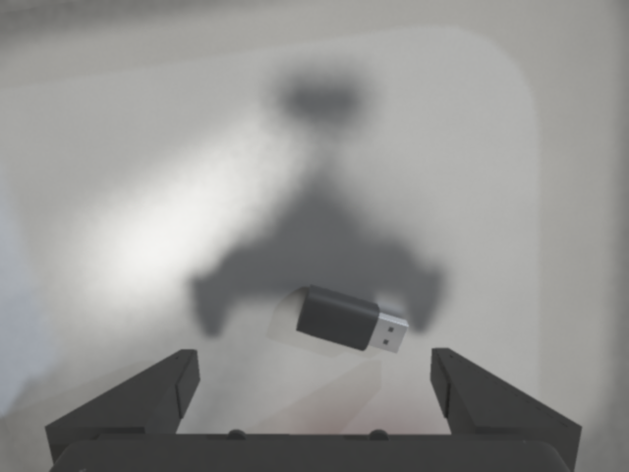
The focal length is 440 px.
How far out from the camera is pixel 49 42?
14.2 cm

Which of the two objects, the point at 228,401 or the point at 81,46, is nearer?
the point at 81,46

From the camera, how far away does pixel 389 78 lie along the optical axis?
14.3cm

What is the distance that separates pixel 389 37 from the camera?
0.140m

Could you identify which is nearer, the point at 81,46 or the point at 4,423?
the point at 81,46

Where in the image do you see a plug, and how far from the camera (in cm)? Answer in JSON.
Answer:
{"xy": [349, 321], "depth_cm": 15.7}

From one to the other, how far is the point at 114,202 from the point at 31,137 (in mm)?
34

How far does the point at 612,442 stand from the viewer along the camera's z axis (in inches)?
7.12

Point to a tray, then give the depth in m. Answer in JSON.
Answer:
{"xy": [321, 182], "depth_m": 0.153}

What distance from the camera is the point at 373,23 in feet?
0.456

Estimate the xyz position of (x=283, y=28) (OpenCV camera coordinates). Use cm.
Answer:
(-1.0, -6.5, 14.0)

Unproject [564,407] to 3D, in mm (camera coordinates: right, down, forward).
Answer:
(99, 68, 177)

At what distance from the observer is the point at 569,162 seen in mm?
150

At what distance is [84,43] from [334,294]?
0.116 m

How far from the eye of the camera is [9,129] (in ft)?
0.491

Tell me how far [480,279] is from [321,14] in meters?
0.106

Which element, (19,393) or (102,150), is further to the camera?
(19,393)

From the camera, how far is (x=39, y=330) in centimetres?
17.1

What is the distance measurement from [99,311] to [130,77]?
3.39 inches
